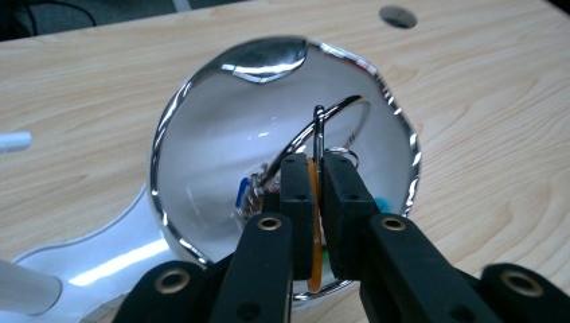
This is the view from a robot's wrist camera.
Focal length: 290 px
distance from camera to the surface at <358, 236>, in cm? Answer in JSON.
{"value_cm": 8.0}

